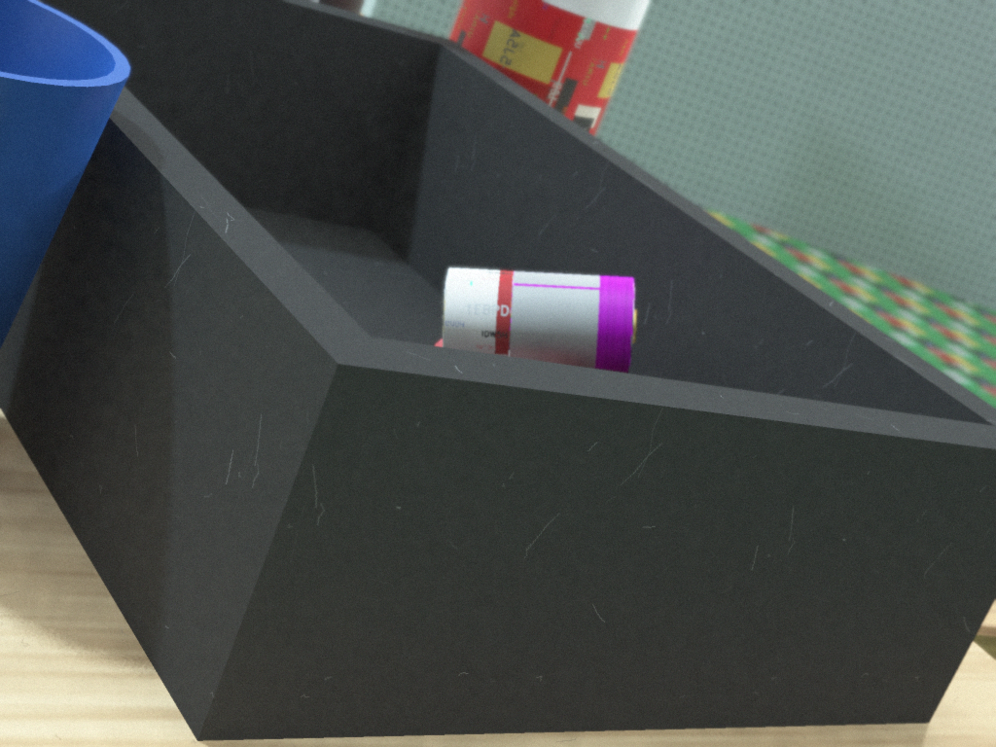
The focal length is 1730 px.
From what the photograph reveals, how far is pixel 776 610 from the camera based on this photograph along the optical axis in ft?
1.212

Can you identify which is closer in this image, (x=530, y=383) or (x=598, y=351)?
(x=530, y=383)

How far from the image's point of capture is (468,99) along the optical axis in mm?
584

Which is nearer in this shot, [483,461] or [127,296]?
[483,461]

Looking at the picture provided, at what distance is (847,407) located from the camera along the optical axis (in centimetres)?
36.8

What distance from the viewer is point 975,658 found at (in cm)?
47.3

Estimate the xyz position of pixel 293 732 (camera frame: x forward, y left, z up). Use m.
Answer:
(0.313, 0.037, -0.065)

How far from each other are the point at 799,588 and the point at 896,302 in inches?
145.49

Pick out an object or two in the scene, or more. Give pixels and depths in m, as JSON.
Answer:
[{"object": "battery", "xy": [542, 316], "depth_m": 0.452}]

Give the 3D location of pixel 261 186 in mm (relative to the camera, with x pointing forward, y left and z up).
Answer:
(592, 81, 64)

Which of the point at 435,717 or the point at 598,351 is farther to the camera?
the point at 598,351

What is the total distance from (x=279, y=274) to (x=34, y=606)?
7.9 cm

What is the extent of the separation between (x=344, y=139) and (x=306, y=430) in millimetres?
330

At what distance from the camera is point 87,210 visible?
0.365 metres

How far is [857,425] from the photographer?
1.175 feet

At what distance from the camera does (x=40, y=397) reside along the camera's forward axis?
1.226ft

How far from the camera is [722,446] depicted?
335 millimetres

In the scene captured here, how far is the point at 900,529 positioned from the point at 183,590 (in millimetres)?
159
